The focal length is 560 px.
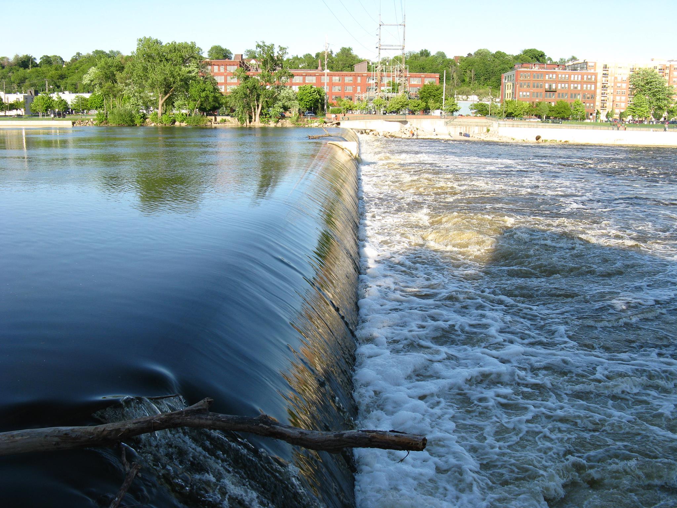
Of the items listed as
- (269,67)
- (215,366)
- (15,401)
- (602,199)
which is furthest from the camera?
(269,67)

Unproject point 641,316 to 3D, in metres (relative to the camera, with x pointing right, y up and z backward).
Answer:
(4.40, -0.90, -8.12)

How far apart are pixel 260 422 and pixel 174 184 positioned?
11.0 m

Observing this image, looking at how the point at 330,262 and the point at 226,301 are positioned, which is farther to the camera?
the point at 330,262

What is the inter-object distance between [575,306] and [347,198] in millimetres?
7183

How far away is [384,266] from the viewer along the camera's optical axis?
10.5 m

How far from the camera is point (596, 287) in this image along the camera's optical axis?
30.6ft

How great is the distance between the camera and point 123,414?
298cm

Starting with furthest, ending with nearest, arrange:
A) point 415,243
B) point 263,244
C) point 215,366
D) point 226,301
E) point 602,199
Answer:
point 602,199
point 415,243
point 263,244
point 226,301
point 215,366

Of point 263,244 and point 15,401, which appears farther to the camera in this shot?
point 263,244

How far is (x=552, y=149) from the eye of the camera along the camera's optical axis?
47969mm

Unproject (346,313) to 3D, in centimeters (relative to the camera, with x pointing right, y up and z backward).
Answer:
(11, -77, -730)

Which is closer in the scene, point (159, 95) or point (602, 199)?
point (602, 199)

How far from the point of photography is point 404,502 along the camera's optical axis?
418 cm

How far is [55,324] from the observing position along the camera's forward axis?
4.20 meters

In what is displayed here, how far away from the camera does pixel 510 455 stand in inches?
189

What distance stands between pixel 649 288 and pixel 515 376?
14.9 feet

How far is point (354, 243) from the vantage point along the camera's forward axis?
37.1 ft

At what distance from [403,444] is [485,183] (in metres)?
20.9

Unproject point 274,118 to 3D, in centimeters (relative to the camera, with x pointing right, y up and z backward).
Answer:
(-882, 1881, -7750)

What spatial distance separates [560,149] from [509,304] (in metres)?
43.9

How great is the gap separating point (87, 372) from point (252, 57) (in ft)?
265

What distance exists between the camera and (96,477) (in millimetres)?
2549
